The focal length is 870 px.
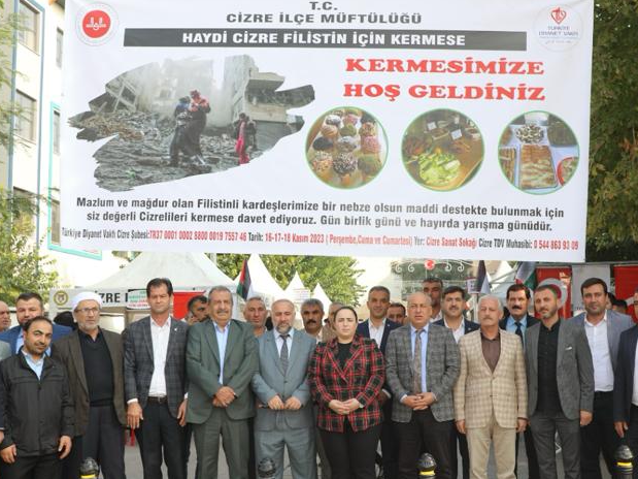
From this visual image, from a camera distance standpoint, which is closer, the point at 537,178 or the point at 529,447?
the point at 537,178

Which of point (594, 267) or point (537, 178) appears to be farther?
point (594, 267)

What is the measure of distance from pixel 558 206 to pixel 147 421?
13.3 feet

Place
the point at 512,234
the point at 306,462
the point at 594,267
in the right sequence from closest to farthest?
the point at 512,234 < the point at 306,462 < the point at 594,267

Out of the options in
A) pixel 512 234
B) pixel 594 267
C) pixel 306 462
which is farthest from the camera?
pixel 594 267

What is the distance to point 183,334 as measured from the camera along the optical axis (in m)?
8.01

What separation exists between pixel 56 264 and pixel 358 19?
26929 millimetres

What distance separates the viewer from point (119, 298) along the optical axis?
1856cm

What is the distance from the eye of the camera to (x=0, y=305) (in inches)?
384

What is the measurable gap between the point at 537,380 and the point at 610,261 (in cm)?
930

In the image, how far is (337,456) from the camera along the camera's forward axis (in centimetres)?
779

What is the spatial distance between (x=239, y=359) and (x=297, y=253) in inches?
57.0

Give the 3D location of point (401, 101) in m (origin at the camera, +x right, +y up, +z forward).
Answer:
(0.65, 1.09, 6.90)

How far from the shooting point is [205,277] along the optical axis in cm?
1956

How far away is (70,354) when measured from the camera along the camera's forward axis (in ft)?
25.1

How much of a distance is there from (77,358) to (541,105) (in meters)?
4.44

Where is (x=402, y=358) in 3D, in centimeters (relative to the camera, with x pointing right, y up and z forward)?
(76, -108, 784)

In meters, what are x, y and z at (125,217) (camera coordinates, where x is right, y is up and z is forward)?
(-1.53, 0.17, 7.05)

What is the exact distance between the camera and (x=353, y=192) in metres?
6.88

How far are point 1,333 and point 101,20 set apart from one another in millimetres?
3633

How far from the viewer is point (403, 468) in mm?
7833

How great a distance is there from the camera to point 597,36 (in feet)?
35.1
